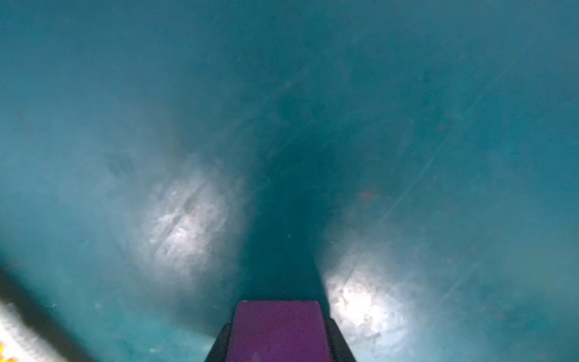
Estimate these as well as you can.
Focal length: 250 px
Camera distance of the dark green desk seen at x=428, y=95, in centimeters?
8
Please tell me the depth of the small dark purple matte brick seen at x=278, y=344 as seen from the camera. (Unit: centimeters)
7
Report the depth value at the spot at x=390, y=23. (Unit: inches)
3
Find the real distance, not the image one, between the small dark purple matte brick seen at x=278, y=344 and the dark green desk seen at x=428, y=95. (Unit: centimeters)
8
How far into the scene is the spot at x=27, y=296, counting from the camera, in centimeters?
9
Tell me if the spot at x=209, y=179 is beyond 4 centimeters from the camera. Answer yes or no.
Yes.
